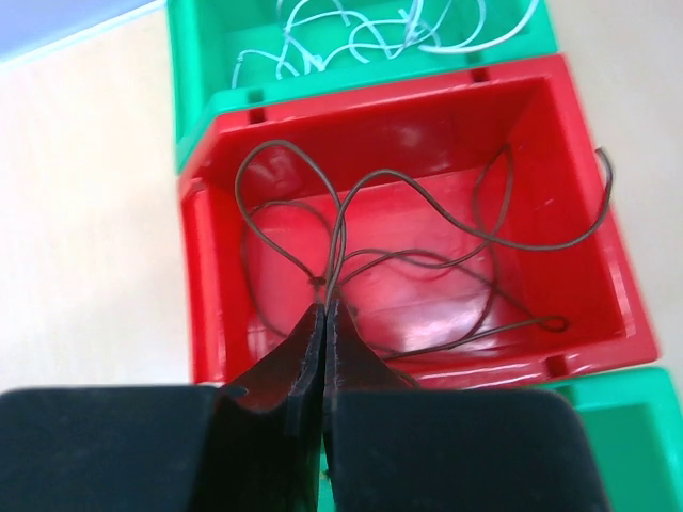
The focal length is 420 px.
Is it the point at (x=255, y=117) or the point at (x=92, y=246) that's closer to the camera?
The point at (x=255, y=117)
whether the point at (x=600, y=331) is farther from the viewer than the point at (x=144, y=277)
No
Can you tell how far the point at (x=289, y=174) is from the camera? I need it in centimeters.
20.7 cm
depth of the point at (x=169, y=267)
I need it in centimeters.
23.6 cm
